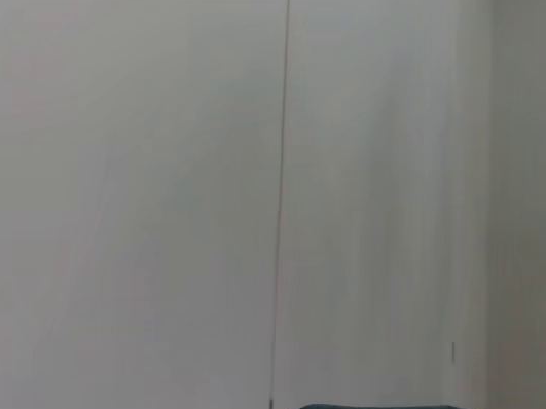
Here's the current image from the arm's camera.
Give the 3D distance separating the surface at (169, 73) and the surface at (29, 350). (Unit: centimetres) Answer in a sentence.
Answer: The straight-line distance between the surface at (169, 73) and the surface at (29, 350) is 23.7 centimetres.
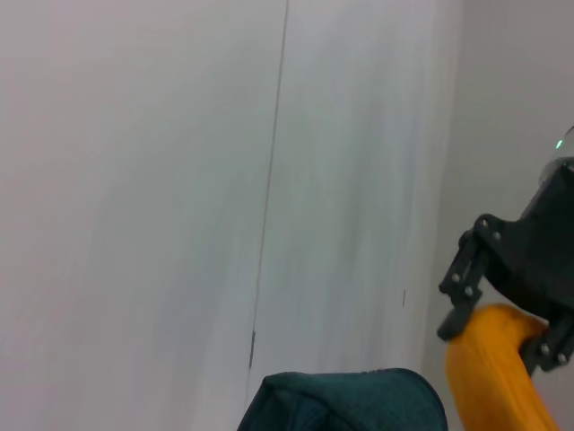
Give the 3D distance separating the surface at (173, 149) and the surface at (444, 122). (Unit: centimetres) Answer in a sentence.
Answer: The straight-line distance between the surface at (173, 149) and the surface at (444, 122) is 117.0 centimetres.
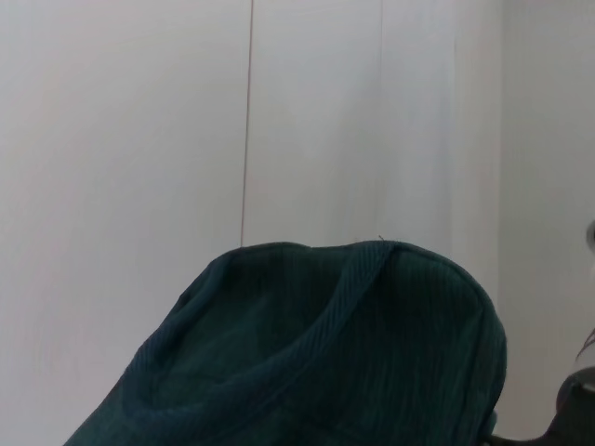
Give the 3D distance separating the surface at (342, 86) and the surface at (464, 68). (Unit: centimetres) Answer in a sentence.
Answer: The straight-line distance between the surface at (342, 86) and the surface at (464, 68) is 59.2 centimetres.
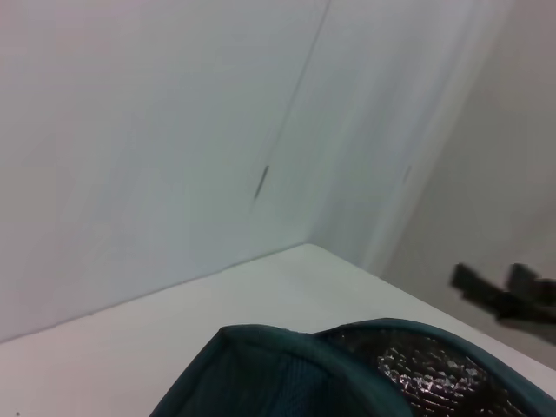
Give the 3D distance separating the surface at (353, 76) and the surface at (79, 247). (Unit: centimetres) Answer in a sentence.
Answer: The straight-line distance between the surface at (353, 76) and the surface at (79, 247) is 46.8 centimetres.
